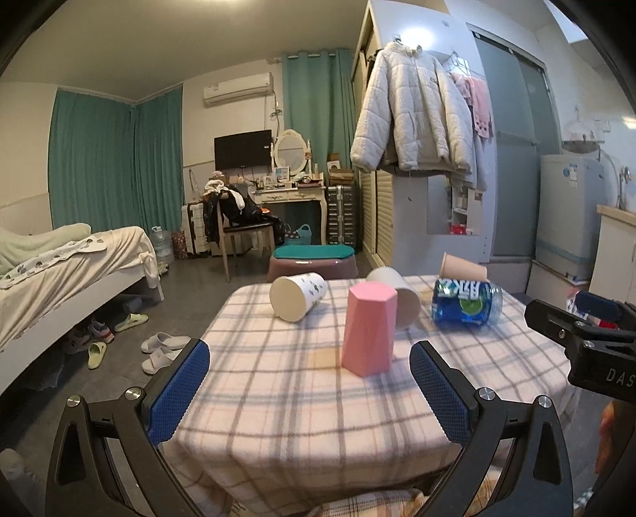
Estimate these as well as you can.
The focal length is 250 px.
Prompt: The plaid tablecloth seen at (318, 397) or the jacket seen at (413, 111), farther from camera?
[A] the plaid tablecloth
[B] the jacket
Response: B

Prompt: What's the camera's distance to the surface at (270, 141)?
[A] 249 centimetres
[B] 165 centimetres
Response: A

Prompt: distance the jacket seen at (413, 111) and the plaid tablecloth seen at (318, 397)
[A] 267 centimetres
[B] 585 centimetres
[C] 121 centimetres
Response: C

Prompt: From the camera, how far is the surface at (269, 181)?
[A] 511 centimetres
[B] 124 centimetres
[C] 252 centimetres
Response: C

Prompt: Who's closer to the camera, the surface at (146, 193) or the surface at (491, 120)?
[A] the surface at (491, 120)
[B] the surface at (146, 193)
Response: A

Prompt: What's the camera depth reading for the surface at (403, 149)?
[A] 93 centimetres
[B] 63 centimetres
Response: A

